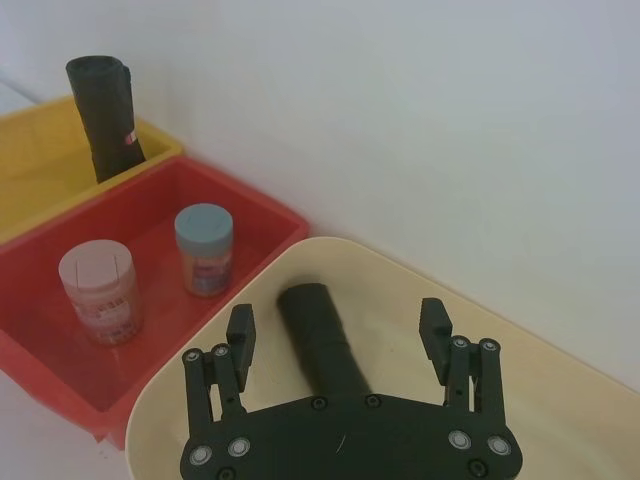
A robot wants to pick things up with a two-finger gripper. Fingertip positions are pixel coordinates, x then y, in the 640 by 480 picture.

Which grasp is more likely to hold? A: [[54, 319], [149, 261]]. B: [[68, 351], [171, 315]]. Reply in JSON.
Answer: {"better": "A", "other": "misses"}

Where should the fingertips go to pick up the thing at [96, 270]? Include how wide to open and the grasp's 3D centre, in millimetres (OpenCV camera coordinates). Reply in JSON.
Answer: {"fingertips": [[55, 305], [150, 271]], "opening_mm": 71, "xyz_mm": [-171, 38, 308]}

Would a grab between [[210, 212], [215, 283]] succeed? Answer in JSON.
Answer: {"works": true}

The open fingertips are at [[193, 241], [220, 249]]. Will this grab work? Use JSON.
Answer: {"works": false, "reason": "too_narrow"}

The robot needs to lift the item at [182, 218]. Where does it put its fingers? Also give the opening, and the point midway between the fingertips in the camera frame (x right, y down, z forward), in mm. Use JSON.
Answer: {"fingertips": [[165, 249], [244, 243]], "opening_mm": 69, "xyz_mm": [-105, 6, 355]}

